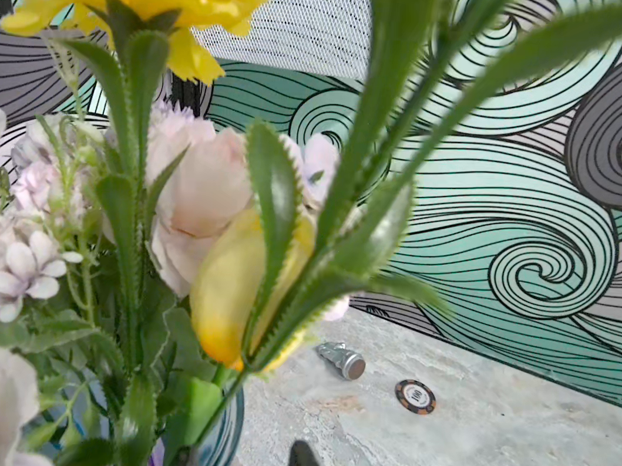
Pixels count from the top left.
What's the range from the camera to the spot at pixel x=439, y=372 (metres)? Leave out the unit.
0.492
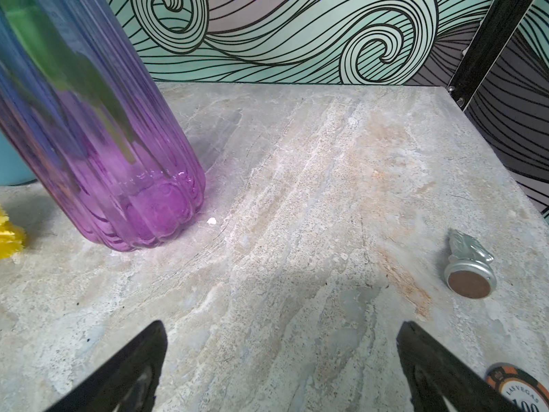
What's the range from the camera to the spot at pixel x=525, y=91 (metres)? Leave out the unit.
0.304
